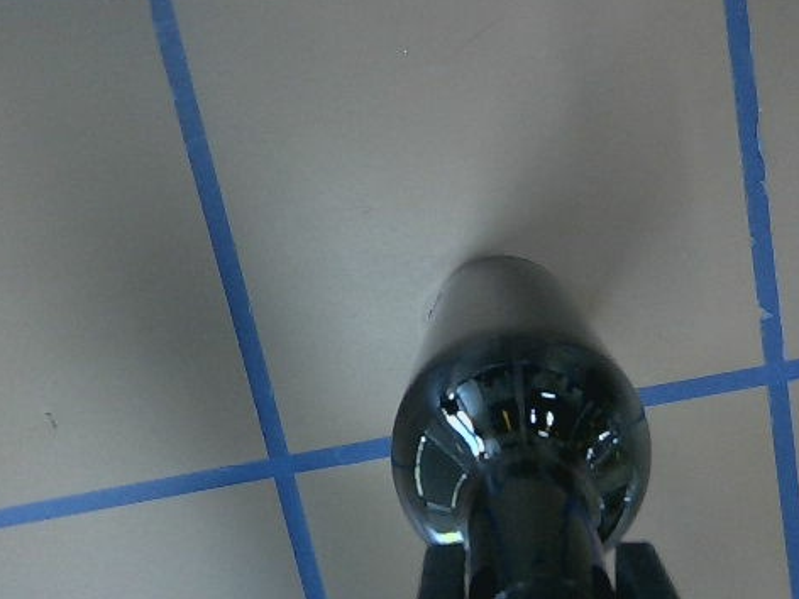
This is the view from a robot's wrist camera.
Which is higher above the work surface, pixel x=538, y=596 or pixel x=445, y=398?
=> pixel x=538, y=596
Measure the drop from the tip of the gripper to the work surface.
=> roughly 21.1 centimetres
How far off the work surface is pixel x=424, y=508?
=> roughly 16.4 centimetres
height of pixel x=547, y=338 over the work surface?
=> roughly 14.4 centimetres
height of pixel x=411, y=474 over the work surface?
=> roughly 15.9 centimetres
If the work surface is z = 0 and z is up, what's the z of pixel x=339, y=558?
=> roughly 0.0 centimetres
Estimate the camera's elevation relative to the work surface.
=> roughly 35.4 centimetres
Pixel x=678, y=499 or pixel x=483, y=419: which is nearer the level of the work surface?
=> pixel x=678, y=499
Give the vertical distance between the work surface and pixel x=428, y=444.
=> roughly 16.1 centimetres
